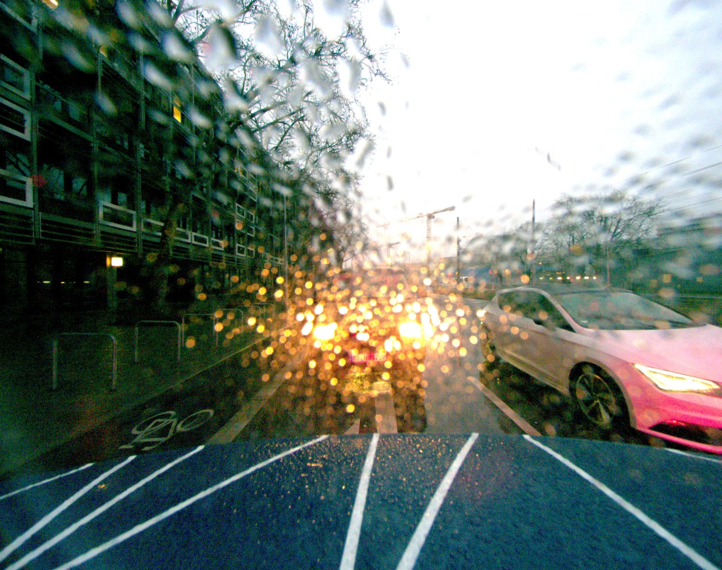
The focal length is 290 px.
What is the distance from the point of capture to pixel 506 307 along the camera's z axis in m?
4.98

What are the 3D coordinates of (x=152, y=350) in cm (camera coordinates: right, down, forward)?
(-541, 171, 799)

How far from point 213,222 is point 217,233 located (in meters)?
1.00

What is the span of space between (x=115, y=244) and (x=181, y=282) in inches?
356

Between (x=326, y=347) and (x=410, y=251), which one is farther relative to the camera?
(x=410, y=251)

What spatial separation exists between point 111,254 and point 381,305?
727 inches

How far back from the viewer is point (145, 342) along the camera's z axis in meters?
9.03

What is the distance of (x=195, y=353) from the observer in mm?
7529

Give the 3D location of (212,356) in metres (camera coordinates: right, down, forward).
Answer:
(-3.57, 1.74, 7.31)

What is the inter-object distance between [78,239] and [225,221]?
54.5ft

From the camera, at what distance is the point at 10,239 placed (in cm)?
1206

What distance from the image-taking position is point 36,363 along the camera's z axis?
263 inches

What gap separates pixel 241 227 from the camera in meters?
33.0

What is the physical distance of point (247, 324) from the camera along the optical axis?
12791 millimetres

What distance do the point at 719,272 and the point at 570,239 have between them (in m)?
28.2

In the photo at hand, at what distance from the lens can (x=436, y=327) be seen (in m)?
10.4

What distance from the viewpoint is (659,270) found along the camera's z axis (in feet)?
131

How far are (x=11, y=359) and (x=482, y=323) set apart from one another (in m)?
10.4

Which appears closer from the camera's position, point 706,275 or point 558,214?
point 706,275

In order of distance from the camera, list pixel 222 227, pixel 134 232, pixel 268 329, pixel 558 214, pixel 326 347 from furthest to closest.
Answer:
1. pixel 558 214
2. pixel 222 227
3. pixel 134 232
4. pixel 268 329
5. pixel 326 347

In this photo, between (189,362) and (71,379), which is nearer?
(71,379)

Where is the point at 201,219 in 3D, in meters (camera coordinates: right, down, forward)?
(-13.35, -5.52, 25.62)

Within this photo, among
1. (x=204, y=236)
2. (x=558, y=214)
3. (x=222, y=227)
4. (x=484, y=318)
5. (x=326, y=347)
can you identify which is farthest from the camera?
(x=558, y=214)
